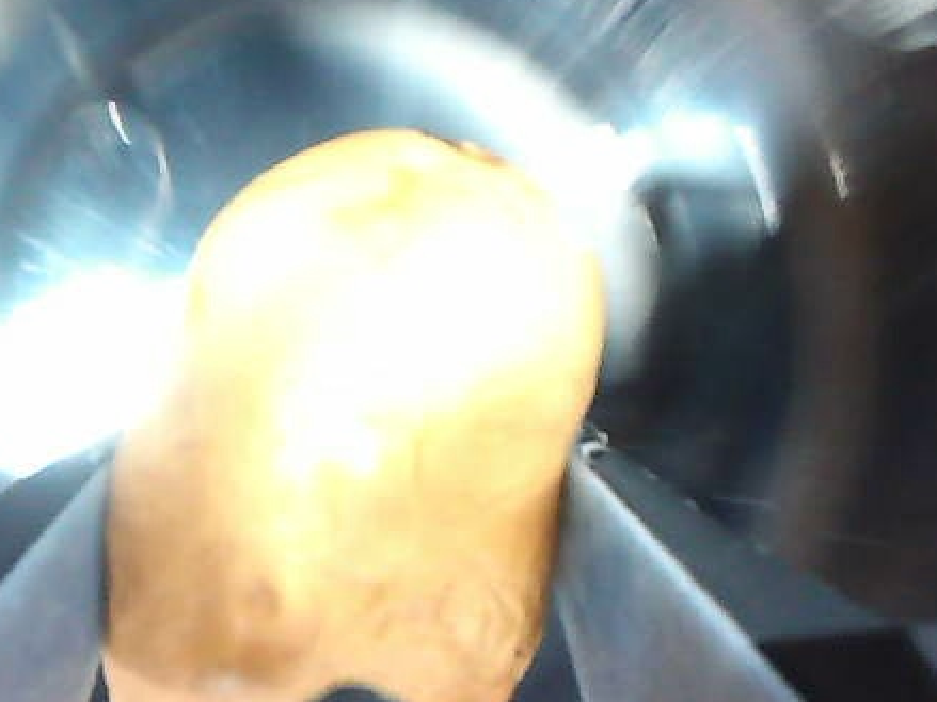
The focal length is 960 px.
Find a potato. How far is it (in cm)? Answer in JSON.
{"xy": [331, 519], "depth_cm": 9.4}
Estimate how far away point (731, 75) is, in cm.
18.9
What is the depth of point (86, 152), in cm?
21.5
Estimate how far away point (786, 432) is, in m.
0.192
